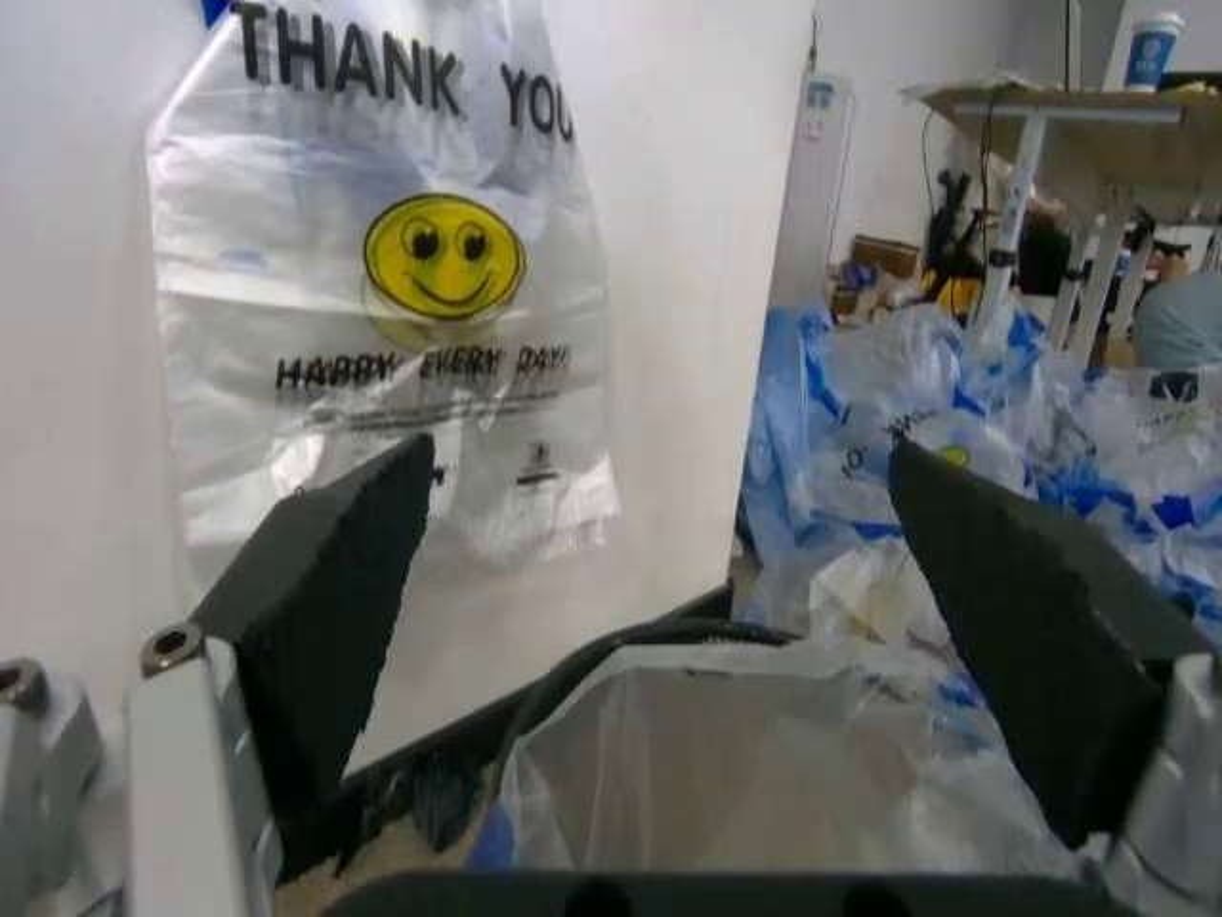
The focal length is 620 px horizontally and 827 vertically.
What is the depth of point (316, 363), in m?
0.38
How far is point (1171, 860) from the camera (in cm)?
7.0
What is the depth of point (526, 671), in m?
0.63
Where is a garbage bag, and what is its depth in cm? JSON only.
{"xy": [382, 287], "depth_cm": 38.9}
